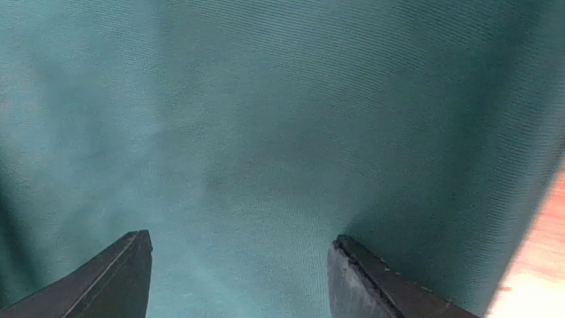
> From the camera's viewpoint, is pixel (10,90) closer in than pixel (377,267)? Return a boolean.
false
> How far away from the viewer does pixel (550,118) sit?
4.5 in
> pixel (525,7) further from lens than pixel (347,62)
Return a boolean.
false
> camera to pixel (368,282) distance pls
4.1 in
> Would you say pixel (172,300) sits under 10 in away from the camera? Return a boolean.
true
